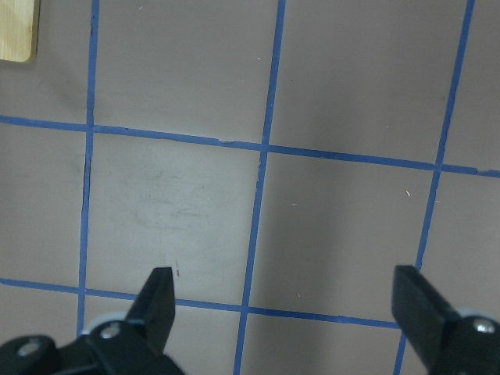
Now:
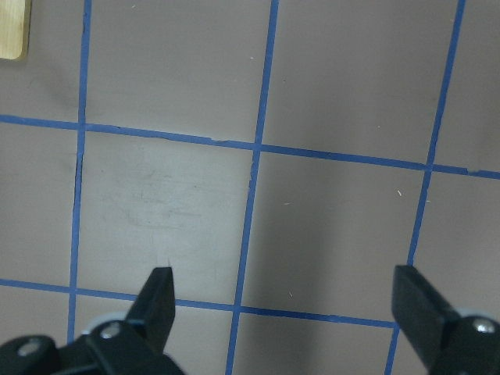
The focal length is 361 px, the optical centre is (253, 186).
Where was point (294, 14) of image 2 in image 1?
[302, 14]
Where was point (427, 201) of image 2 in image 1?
[436, 201]
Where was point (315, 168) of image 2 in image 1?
[322, 168]
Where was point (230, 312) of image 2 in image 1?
[238, 313]
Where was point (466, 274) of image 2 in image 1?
[476, 275]
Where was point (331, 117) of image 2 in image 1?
[339, 117]
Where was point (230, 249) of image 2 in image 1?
[237, 250]
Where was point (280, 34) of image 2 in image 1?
[287, 34]
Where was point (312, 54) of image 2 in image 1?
[320, 54]
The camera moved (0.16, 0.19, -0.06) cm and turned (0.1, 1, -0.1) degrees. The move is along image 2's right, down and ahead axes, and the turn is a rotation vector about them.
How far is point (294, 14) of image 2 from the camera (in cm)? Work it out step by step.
Same point in image 1: (302, 14)
Lens distortion: small
Corrected for the turn = (302, 14) rotated by (-0.1, -1, 0.1) degrees = (296, 15)
Shift in x = 296 - 294 = 2 px, too small to triangulate
Depth by eye ≈ 47.2 cm
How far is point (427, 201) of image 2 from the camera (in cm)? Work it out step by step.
Same point in image 1: (436, 201)
Lens distortion: small
Corrected for the turn = (436, 201) rotated by (-0.1, -1, 0.1) degrees = (428, 202)
Shift in x = 428 - 427 = 1 px, too small to triangulate
Depth by eye ≈ 51.0 cm
